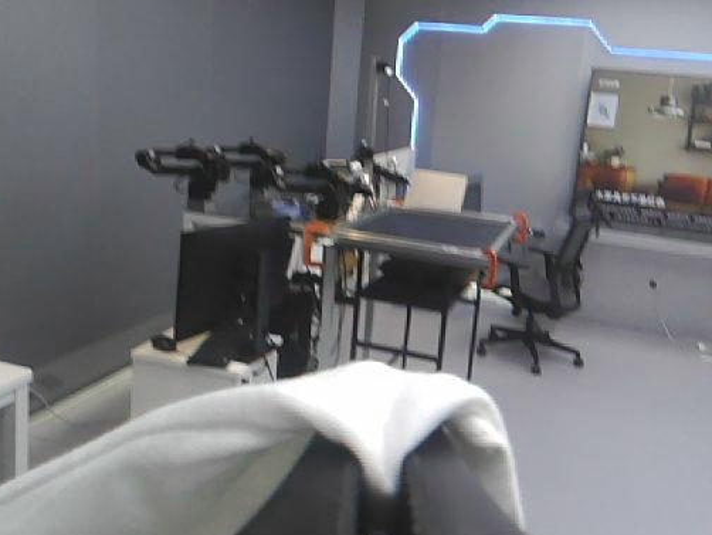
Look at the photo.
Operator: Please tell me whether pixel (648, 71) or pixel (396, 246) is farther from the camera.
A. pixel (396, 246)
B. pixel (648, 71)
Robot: B
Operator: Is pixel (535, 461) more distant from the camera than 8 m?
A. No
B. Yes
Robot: A
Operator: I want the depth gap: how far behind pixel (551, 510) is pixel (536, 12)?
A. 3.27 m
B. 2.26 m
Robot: B
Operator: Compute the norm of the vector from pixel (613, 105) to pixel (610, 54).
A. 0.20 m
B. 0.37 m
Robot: B
